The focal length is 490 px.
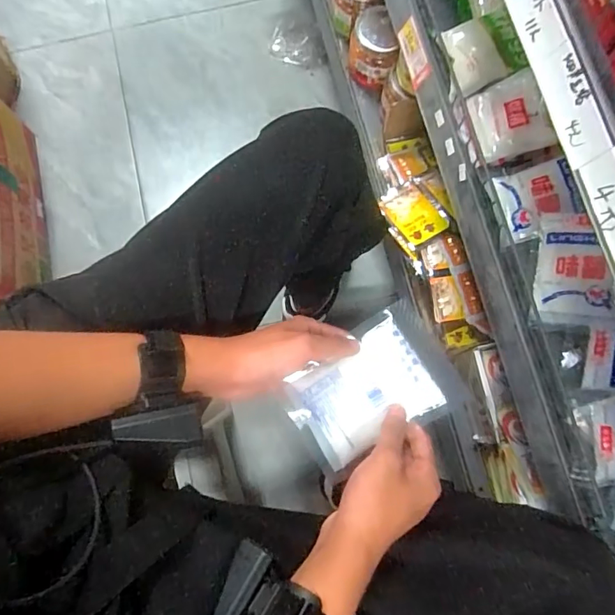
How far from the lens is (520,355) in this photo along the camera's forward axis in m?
0.580

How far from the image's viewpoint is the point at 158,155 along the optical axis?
1142 millimetres

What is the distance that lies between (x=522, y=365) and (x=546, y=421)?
67 millimetres

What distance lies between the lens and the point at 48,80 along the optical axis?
1.185 meters

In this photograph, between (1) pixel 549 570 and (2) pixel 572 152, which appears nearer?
(2) pixel 572 152

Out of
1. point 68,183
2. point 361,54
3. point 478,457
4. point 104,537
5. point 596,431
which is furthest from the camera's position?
point 68,183

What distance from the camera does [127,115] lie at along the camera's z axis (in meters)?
1.158

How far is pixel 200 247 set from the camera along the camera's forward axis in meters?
0.524

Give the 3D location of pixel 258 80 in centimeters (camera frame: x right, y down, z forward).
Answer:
(-11.8, -54.1, 117.1)

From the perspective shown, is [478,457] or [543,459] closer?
[543,459]

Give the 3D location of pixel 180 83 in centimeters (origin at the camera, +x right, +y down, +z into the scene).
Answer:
(-29.8, -52.7, 115.7)

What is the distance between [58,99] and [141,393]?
1080 mm

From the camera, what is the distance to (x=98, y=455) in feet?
1.290

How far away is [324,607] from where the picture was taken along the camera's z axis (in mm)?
348

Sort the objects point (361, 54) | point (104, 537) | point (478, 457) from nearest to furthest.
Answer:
point (104, 537)
point (478, 457)
point (361, 54)

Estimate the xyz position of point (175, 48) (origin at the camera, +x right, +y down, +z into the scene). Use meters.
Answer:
(-0.314, -0.614, 1.162)

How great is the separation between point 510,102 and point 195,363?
48.6cm

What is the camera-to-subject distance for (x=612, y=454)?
51.3 centimetres

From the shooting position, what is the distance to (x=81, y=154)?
3.775 ft

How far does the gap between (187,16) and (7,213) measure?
26.14 inches

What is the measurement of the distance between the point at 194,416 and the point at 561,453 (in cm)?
40.7

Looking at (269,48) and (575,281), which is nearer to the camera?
(575,281)

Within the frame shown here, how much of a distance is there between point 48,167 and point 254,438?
31.09 inches
